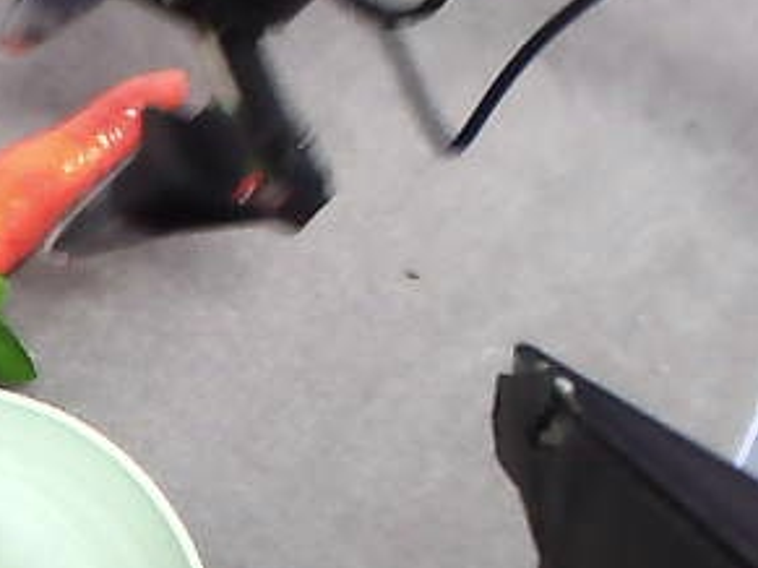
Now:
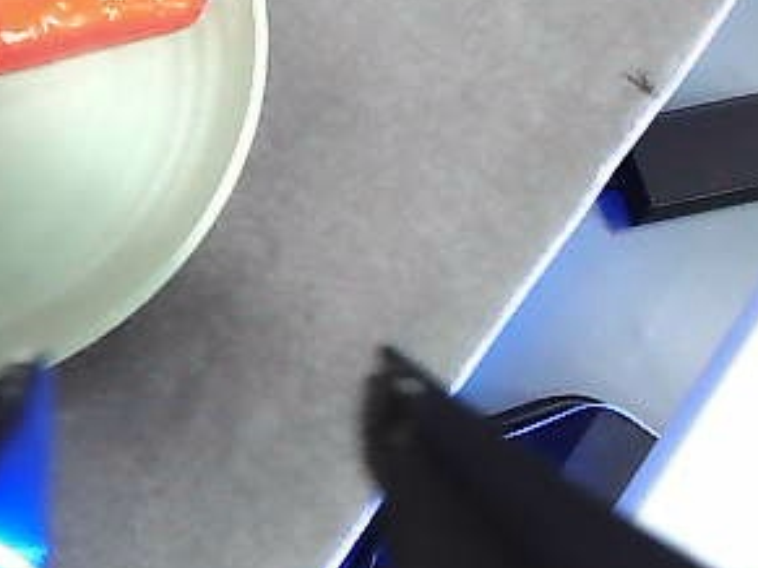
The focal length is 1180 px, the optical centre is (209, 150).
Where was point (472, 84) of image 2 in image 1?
out of view
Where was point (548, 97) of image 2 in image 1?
out of view
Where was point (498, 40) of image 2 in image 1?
out of view
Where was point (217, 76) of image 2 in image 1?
out of view
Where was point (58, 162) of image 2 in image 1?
out of view
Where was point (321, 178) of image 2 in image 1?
out of view
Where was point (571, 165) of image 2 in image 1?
out of view
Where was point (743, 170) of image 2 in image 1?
out of view
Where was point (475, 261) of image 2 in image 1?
out of view
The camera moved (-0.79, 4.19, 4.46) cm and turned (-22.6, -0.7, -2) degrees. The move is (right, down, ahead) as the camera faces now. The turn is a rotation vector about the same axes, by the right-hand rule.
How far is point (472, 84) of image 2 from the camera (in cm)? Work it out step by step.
In image 1: out of view, so can't triangulate
Depth ≈ 34.3 cm
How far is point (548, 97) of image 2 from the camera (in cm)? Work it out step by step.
In image 1: out of view, so can't triangulate
Depth ≈ 34.2 cm
